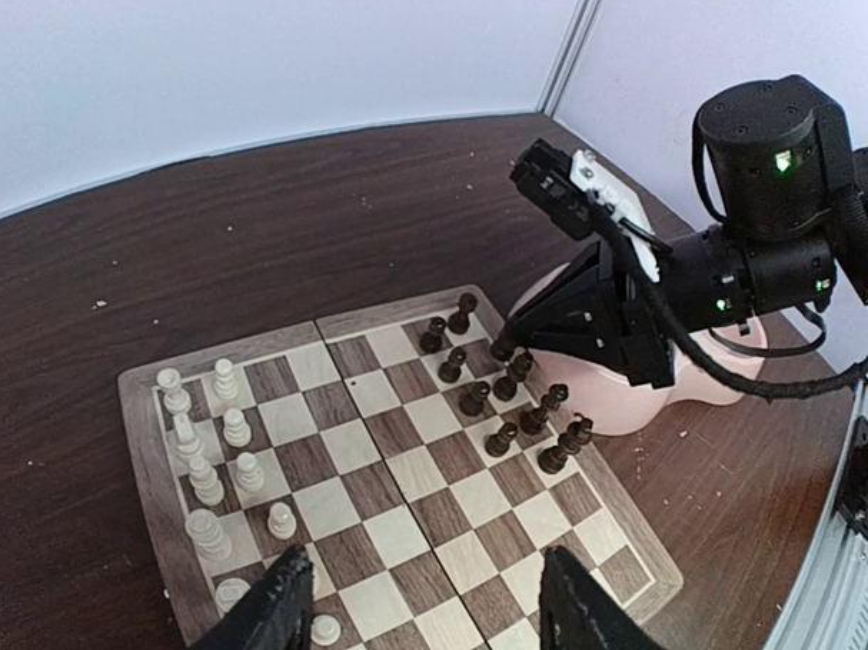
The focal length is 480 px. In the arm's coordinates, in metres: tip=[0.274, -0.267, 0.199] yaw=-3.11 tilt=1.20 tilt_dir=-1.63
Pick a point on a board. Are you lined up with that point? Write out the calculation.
Board: at (425, 532)
Where the gripper would land, going straight down: (355, 640)
Error right in the image ≈ 0.035 m
Error up in the image ≈ 0.065 m
Image right, in the arm's axes = (cos(yaw), sin(yaw)) = (cos(-3.11), sin(-3.11)) = (-1.000, -0.032)
Image up, in the arm's axes = (-sin(yaw), cos(yaw)) = (0.032, -1.000)
Move = error right × image right + error up × image up = 0.035 × (-1.000, -0.032) + 0.065 × (0.032, -1.000) = (-0.033, -0.066) m
Target = tip + move = (0.274, -0.267) + (-0.033, -0.066) = (0.241, -0.333) m
Distance to move = √((-0.033)² + (-0.066)²) = 0.074 m
Lined up (within 0.02 m)? 0.074 ≥ 0.02, so no
